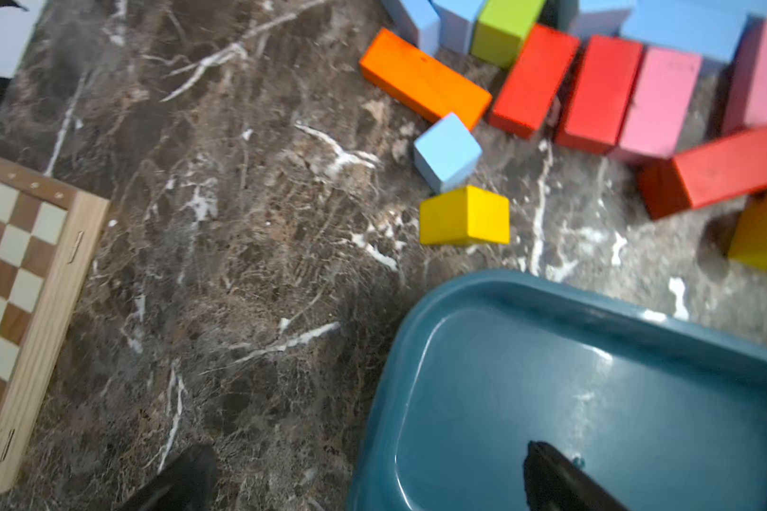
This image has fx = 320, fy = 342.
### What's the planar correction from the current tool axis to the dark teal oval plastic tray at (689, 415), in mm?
Right 188mm, then down 63mm.

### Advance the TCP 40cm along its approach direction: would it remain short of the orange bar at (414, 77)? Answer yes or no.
No.

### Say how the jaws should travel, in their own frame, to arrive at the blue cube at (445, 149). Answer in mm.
Right 49mm, then up 65mm, then forward 141mm.

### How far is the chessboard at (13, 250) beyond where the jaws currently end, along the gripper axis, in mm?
167mm.

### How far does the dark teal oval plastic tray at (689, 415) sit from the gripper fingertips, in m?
0.210m.

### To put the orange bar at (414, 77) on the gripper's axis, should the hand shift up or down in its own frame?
Up.

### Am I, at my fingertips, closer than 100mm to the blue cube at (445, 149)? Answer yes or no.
No.

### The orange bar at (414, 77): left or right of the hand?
Right.

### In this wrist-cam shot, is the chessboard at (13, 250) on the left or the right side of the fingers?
Left.

